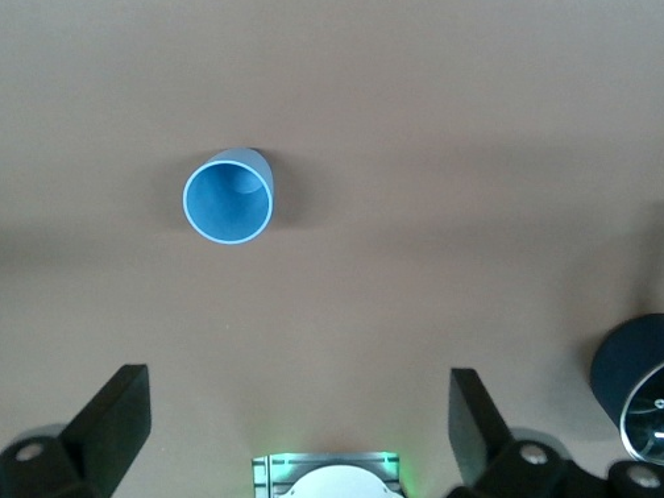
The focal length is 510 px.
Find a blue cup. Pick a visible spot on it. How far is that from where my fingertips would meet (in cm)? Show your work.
Where the fingertips would meet: at (304, 380), depth ~ 16.4 cm
Blue cup: at (227, 195), depth ~ 53.8 cm
Forward = object depth - fingertip depth = 53.8 - 16.4 = 37.4 cm
Right of the fingertips ~ -10.6 cm
Down from the fingertips ~ -5.8 cm
Total distance = sqrt(forward**2 + right**2 + down**2) = sqrt(37.4**2 + (-10.6)**2 + (-5.8)**2) = 39.3 cm
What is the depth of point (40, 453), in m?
0.105
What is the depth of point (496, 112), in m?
0.541
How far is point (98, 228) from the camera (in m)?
0.564
